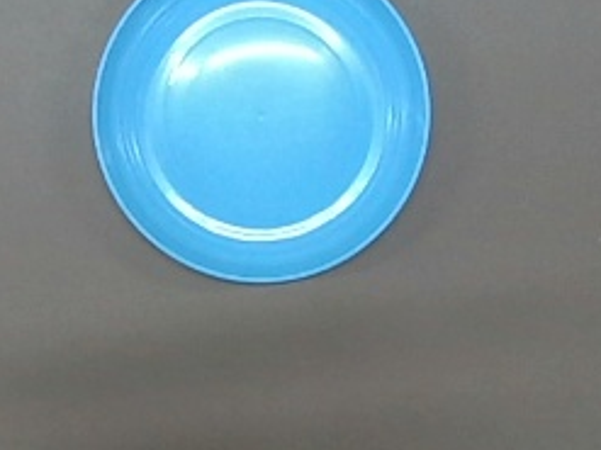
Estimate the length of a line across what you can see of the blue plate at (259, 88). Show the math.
True size: about 19.7 cm
Opposite edges: (93, 113), (429, 113)
Size in pixels = 429 - 93 = 336 px
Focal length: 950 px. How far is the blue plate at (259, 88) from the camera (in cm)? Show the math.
Depth = focal length * true size / size in pixels = 950 * 19.7 / 336 = 55.7 cm
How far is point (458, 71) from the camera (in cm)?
57.4
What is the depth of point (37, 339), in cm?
58.9
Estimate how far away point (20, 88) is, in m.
0.572
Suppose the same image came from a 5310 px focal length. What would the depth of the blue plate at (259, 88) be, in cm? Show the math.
Depth = focal length * true size / size in pixels = 5310 * 19.7 / 336 = 311.3 cm
